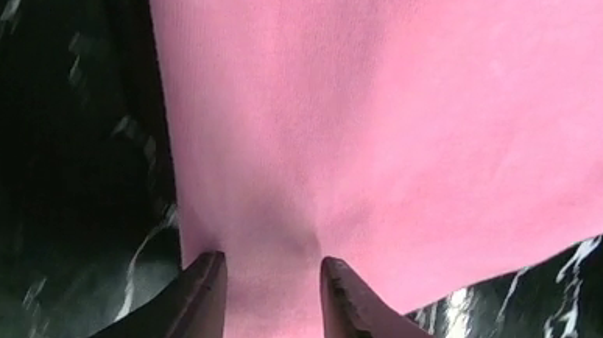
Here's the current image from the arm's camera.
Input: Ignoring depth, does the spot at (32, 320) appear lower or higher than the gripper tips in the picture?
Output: In the picture, the spot at (32, 320) appears lower than the gripper tips.
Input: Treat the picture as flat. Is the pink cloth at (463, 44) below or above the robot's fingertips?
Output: The pink cloth at (463, 44) appears above the robot's fingertips in the picture.
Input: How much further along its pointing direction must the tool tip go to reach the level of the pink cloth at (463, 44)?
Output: That'd be 4.9 cm.
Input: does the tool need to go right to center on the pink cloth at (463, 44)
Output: yep
